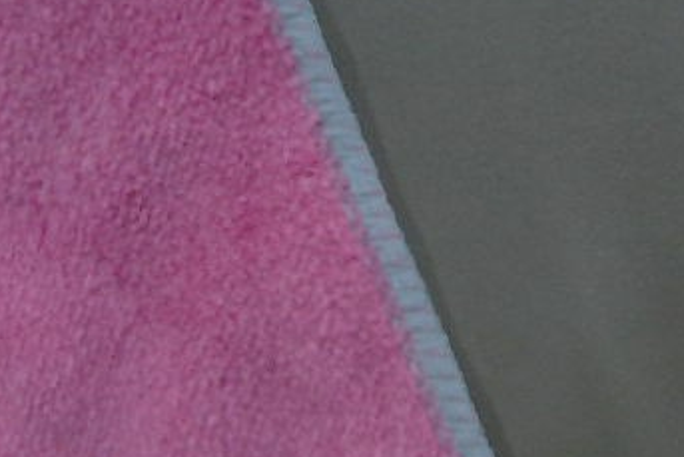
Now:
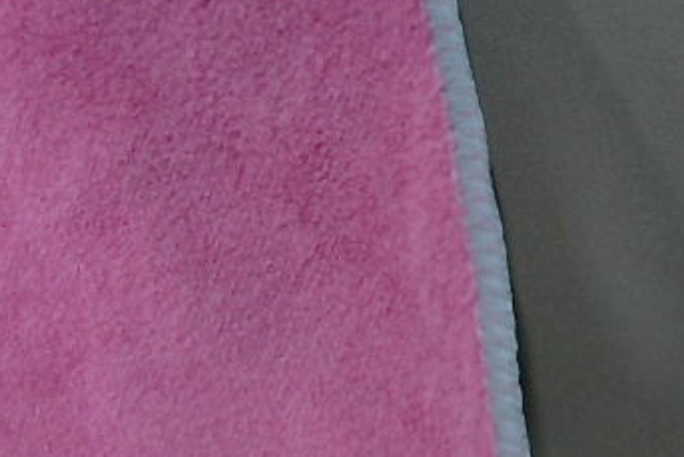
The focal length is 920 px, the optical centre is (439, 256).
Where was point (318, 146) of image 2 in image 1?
[130, 195]
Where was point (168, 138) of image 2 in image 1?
out of view
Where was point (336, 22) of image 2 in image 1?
[143, 50]
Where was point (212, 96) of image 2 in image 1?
[7, 142]
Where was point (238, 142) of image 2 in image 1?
[40, 194]
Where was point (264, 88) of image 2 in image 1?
[66, 130]
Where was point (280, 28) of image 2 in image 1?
[80, 60]
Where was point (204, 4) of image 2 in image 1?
out of view
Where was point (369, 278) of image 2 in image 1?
[198, 347]
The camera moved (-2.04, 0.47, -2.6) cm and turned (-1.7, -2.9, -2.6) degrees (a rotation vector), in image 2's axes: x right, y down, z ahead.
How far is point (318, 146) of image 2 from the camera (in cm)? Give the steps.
Match in image 1: (130, 195)
Lens distortion: small
With the camera's turn undone = (130, 195) rotated by (1.7, 2.9, 2.6) degrees = (184, 156)
Shift in x = 184 - 318 = -134 px
Pixels from centre = 184 - 439 = -255 px
Depth = (focal length * move right - pixels from centre * move ahead) / shift = (920 * (-2.04) - (-255) * (-2.6)) / (-134) = (-1876.8 - 663) / (-134) = -2539.8 / (-134) = 19.0 cm
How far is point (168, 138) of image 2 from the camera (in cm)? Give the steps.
Match in image 1: out of view, so can't triangulate
Estimated depth ≈ 20.1 cm
